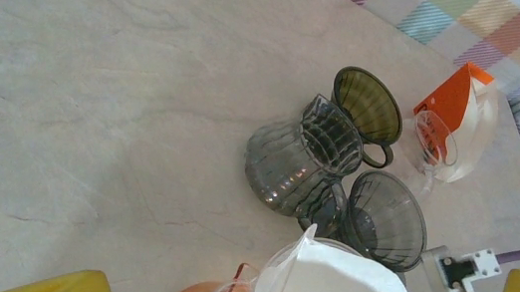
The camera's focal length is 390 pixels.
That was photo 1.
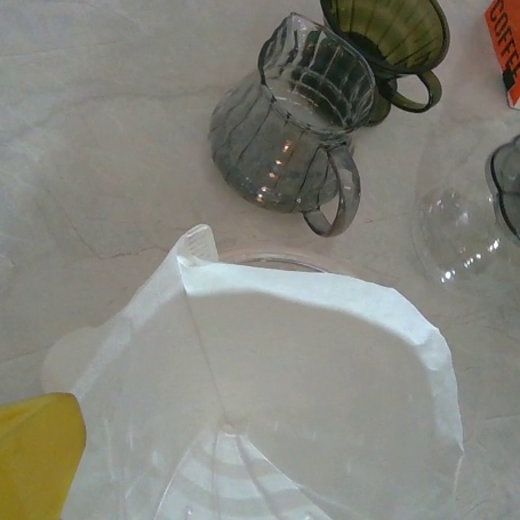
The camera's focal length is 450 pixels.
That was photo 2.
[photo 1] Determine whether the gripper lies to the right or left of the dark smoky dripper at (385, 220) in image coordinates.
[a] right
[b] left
b

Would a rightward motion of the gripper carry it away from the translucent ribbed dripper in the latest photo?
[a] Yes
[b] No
a

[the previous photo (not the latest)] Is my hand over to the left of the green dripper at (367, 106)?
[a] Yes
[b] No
a

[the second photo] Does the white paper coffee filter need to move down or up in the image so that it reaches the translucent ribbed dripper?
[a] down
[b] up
a

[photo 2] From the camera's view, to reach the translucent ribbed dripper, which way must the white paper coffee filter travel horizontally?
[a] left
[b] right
a

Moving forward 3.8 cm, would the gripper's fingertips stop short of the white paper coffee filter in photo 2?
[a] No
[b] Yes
b

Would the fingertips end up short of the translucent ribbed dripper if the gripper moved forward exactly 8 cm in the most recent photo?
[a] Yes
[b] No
b

